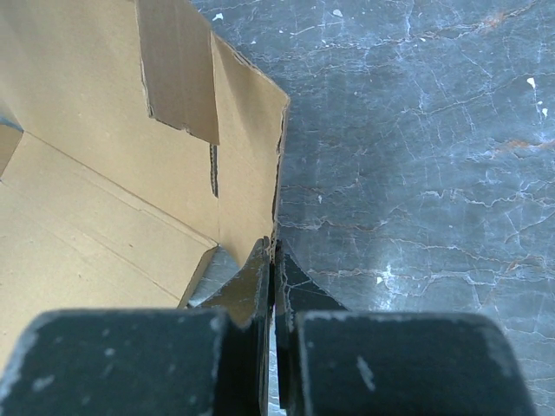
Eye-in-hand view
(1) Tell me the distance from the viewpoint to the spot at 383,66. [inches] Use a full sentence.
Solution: From where the picture was taken, the spot at 383,66 is about 11 inches away.
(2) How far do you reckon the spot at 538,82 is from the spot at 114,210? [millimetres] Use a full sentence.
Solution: The spot at 538,82 and the spot at 114,210 sit about 369 millimetres from each other.
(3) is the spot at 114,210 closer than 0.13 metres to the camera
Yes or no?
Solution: No.
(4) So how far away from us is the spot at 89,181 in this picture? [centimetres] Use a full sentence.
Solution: In this image, the depth of the spot at 89,181 is roughly 33 centimetres.
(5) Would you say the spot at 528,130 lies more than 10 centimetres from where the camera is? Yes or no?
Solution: Yes.
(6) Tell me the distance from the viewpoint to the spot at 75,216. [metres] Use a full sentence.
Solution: Measured from the camera, the spot at 75,216 is 0.33 metres away.
